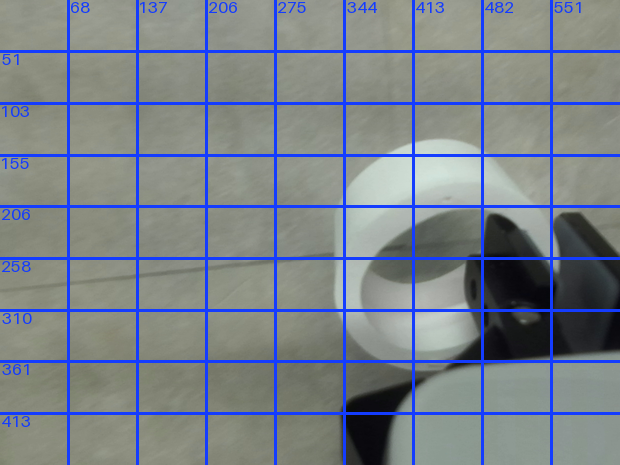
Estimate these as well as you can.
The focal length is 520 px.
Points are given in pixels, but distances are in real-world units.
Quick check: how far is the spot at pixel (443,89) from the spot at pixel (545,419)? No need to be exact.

The direct distance between the spot at pixel (443,89) and the spot at pixel (545,419) works out to 17 centimeters.

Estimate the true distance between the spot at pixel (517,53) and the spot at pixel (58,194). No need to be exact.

The 3D distance between the spot at pixel (517,53) and the spot at pixel (58,194) comes to 21 centimeters.

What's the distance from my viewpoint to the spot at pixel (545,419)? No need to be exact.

The spot at pixel (545,419) sits 7 centimeters from the camera.

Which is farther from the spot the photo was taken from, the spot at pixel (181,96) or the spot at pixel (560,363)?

Of the spot at pixel (181,96) and the spot at pixel (560,363), the more distant from the viewpoint is the spot at pixel (181,96).

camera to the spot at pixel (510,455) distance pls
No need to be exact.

The spot at pixel (510,455) appears at a camera distance of 7 centimeters.

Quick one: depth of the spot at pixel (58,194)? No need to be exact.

The spot at pixel (58,194) is at a depth of 25 centimeters.

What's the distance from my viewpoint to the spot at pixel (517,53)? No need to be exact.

The spot at pixel (517,53) has a depth from the camera of 21 centimeters.

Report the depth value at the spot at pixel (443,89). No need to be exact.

The spot at pixel (443,89) appears at a camera distance of 22 centimeters.

